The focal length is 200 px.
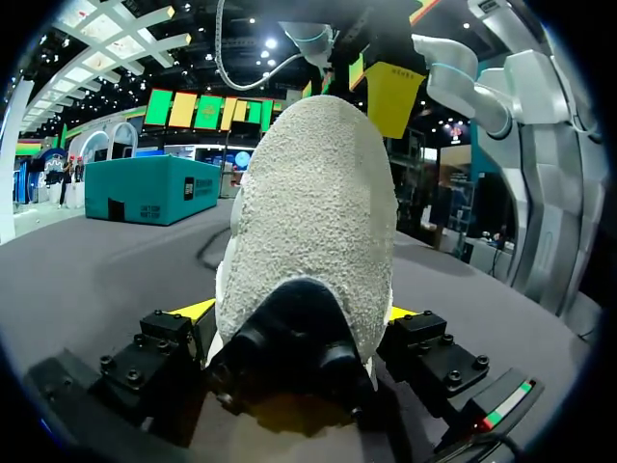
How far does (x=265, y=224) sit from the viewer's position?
0.07 m

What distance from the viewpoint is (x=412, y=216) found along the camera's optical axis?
2724 mm

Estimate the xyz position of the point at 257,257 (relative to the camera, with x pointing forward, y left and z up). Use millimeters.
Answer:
(63, 14, -8)

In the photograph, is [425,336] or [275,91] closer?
[425,336]

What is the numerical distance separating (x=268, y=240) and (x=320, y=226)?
0.02 meters

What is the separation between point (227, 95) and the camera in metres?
4.78

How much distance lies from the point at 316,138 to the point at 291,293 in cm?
5.4

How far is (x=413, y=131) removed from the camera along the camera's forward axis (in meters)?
2.39

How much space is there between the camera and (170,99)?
426.0cm

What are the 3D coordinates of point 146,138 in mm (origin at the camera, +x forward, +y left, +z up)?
(4294, 4663, 2772)

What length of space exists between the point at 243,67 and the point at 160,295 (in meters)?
6.45

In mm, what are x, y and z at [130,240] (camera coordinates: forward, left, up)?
(237, 270, -15)

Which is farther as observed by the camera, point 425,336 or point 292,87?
point 292,87

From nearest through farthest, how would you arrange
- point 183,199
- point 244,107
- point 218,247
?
1. point 218,247
2. point 183,199
3. point 244,107

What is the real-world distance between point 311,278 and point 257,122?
8.479ft

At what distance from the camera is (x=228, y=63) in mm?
3982

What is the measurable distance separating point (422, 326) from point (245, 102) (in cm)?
274.4

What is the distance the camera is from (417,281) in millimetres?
234

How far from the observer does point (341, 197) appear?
65 mm

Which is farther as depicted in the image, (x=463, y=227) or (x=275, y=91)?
(x=275, y=91)

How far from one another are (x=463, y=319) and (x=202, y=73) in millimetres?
6965

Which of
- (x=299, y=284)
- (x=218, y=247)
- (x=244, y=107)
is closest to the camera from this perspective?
(x=299, y=284)

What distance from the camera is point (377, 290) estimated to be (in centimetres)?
6.3
